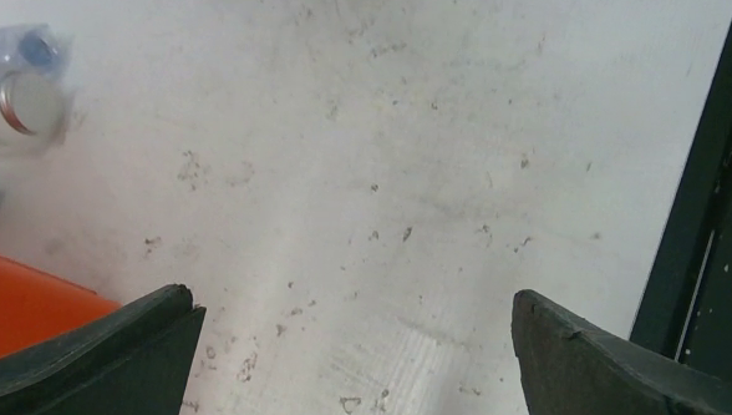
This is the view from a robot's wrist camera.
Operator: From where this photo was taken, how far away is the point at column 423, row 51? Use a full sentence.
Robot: The image puts the point at column 423, row 51 at a depth of 43.3 centimetres.
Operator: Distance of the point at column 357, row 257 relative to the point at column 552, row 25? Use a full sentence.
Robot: Measured in 3D, the distance from the point at column 552, row 25 to the point at column 357, row 257 is 22.9 centimetres.
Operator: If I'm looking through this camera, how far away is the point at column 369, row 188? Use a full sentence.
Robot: Judging by eye, the point at column 369, row 188 is 40.2 centimetres from the camera.
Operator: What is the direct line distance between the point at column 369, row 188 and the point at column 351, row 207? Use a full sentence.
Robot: distance from the point at column 369, row 188 to the point at column 351, row 207 is roughly 1.9 centimetres
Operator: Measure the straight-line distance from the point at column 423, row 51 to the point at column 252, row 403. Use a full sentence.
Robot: A string stretched from the point at column 423, row 51 to the point at column 252, row 403 would measure 29.4 centimetres.
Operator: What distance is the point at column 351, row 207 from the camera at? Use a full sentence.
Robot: The point at column 351, row 207 is at a depth of 40.0 centimetres.
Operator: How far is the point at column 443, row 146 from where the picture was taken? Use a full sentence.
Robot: From where the picture was taken, the point at column 443, row 146 is about 39.9 centimetres away.
